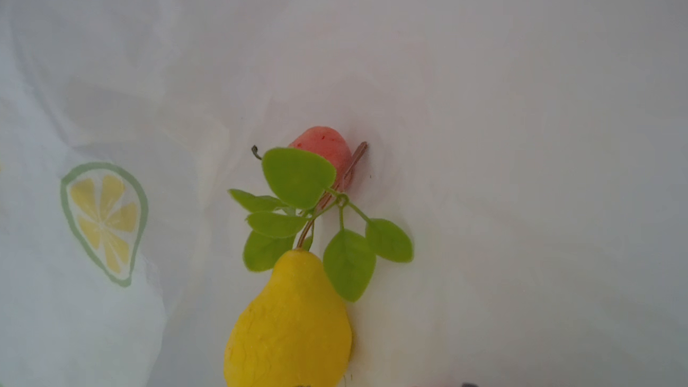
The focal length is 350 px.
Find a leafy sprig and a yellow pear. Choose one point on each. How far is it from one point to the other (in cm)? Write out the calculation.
Leafy sprig: pixel (303, 181), depth ≈ 16.1 cm
Yellow pear: pixel (288, 344), depth ≈ 14.2 cm
Difference across the image ≈ 6.1 cm
Depth difference = 16.1 - 14.2 = 1.9 cm
Total distance = sqrt(difference across the image^2 + depth difference^2) = sqrt(6.1^2 + 1.9^2) = 6.4 cm
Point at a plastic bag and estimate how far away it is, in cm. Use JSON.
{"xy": [571, 37], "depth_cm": 11.5}
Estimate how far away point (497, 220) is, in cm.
12.2
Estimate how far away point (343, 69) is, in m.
0.207
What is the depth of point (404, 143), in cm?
16.1
